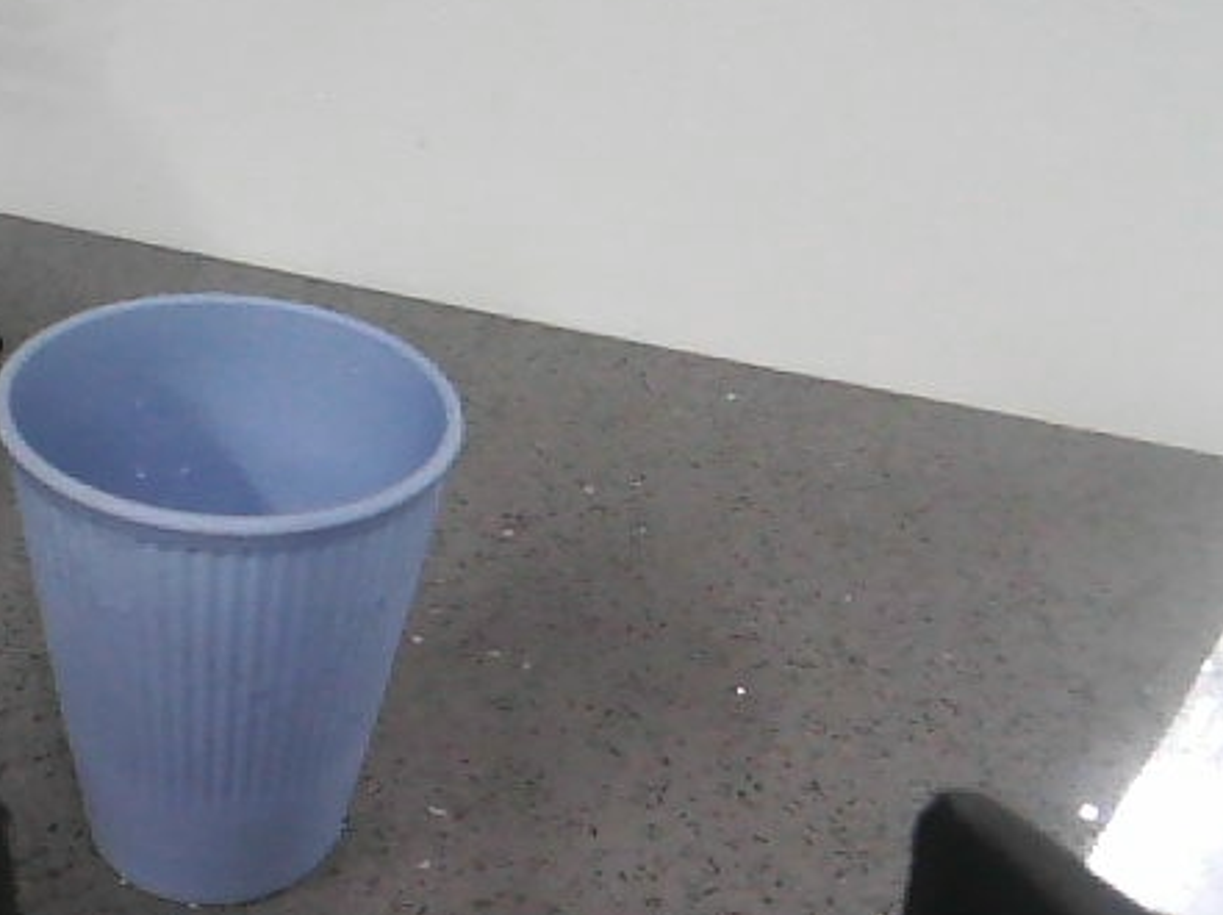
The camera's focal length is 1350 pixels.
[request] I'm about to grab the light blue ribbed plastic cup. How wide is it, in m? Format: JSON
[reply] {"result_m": 0.067}
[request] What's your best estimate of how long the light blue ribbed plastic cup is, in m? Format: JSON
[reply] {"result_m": 0.118}
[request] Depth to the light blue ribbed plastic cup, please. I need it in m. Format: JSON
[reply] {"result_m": 0.277}
